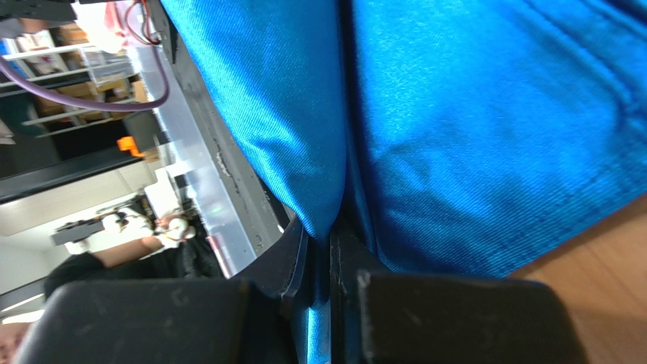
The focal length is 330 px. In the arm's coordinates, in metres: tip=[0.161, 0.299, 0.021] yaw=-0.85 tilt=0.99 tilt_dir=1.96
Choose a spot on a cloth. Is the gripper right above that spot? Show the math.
Cloth: pixel (470, 137)
Spot straight below the gripper: (331, 212)
Error right in the image ≈ 0.056 m
Error up in the image ≈ 0.062 m
Image right, in the arm's axes = (cos(yaw), sin(yaw)) = (cos(-0.85), sin(-0.85)) = (0.660, -0.751)
Image up, in the arm's axes = (-sin(yaw), cos(yaw)) = (0.751, 0.660)
Move = error right × image right + error up × image up = 0.056 × (0.660, -0.751) + 0.062 × (0.751, 0.660) = (0.084, -0.001) m
Goal = tip + move = (0.161, 0.299) + (0.084, -0.001) = (0.245, 0.298) m
Length of the move = √(0.084² + (-0.001)²) = 0.084 m
Lined up (within 0.02 m)? 0.084 ≥ 0.02, so no
